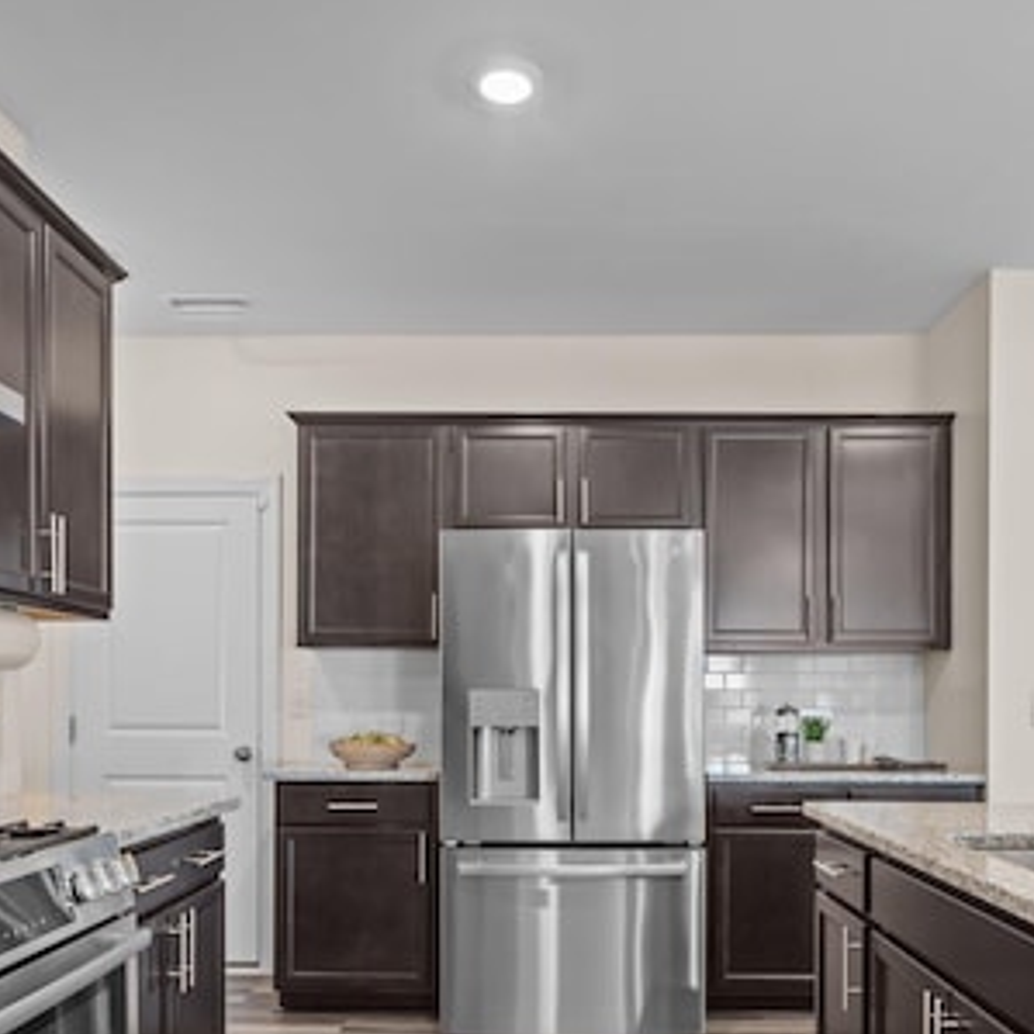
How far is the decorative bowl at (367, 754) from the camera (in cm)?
485.2
